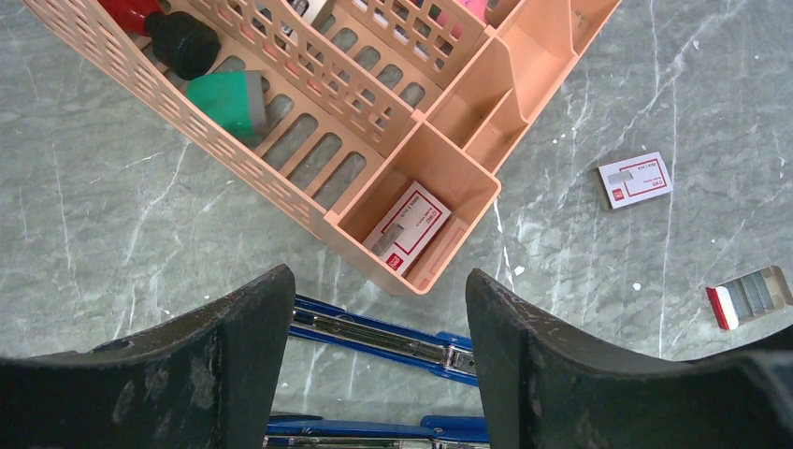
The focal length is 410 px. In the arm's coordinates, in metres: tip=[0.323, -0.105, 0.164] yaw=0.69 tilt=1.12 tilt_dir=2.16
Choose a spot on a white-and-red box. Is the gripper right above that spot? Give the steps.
White-and-red box: at (406, 229)
Spot straight below the gripper: (345, 294)
Gap right in the image ~ 0.042 m
Gap up in the image ~ 0.048 m
Image right, in the arm's axes = (cos(yaw), sin(yaw)) = (cos(0.69), sin(0.69)) = (0.771, 0.637)
Image up, in the arm's axes = (-sin(yaw), cos(yaw)) = (-0.637, 0.771)
Move = gap right * image right + gap up * image up = 0.042 * (0.771, 0.637) + 0.048 * (-0.637, 0.771) = (0.002, 0.064) m
Target = tip + move = (0.323, -0.105) + (0.002, 0.064) = (0.325, -0.041) m
Distance to move = sqrt(0.002**2 + 0.064**2) = 0.064 m
Lined up (within 0.02 m)? 0.064 >= 0.02, so no
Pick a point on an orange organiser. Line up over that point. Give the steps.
Orange organiser: at (488, 70)
Spot straight below the gripper: (345, 294)
Gap right in the image ~ 0.090 m
Gap up in the image ~ 0.154 m
Image right, in the arm's axes = (cos(yaw), sin(yaw)) = (cos(0.69), sin(0.69)) = (0.771, 0.637)
Image up, in the arm's axes = (-sin(yaw), cos(yaw)) = (-0.637, 0.771)
Move = gap right * image right + gap up * image up = 0.090 * (0.771, 0.637) + 0.154 * (-0.637, 0.771) = (-0.029, 0.176) m
Target = tip + move = (0.323, -0.105) + (-0.029, 0.176) = (0.294, 0.071) m
Distance to move = sqrt((-0.029)**2 + 0.176**2) = 0.178 m
Lined up already (within 0.02 m)? 0.178 >= 0.02, so no
